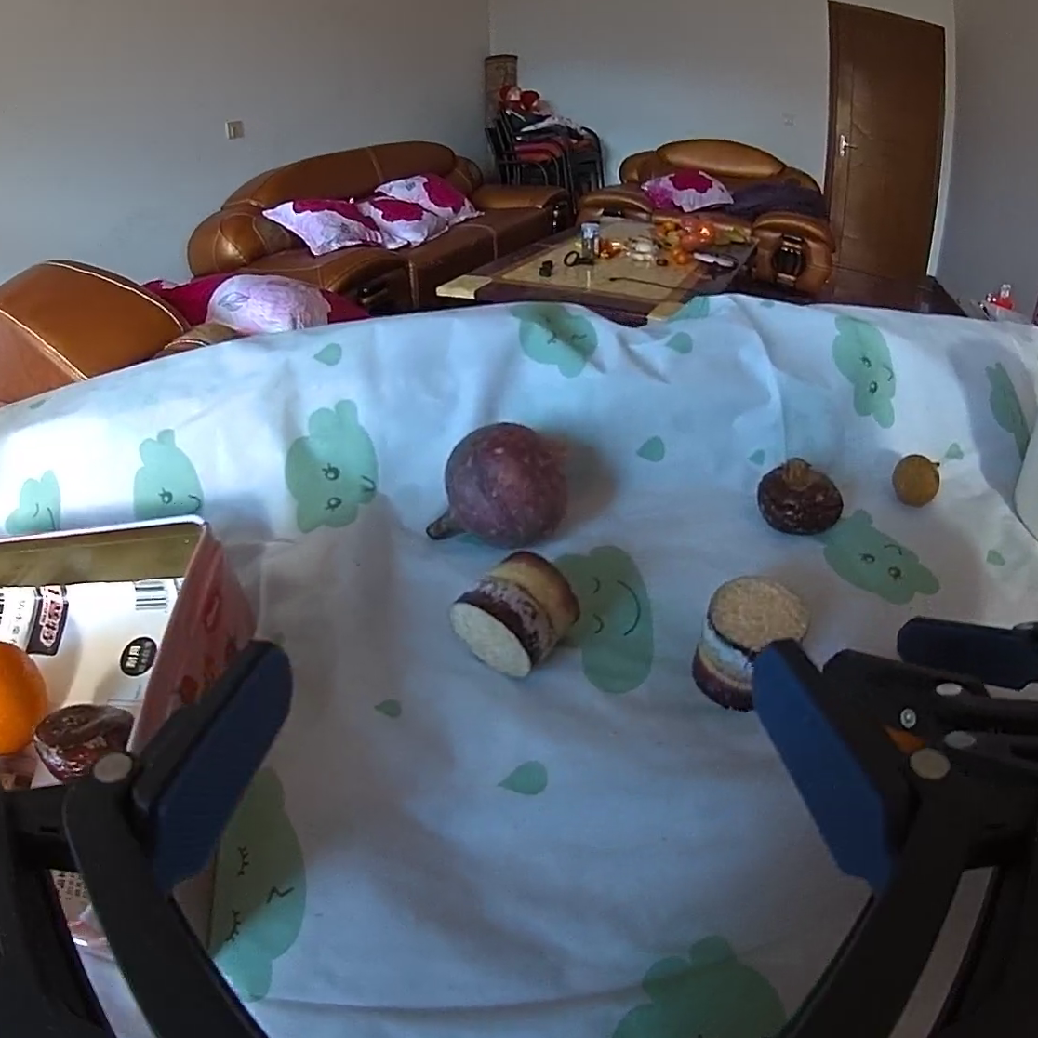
<question>3 inches: is the purple fruit at (503, 475) wider than that? (yes/no)</question>
<answer>No</answer>
<question>What's the camera's distance to the box?</question>
<answer>6.4 inches</answer>
<question>Give the depth of the dark brown fruit at (798, 500) relative to the camera.</question>
<answer>8.7 inches</answer>
<question>Quick check: how far is the box at (209, 627) from the purple fruit at (503, 475)?</question>
<answer>4.6 inches</answer>
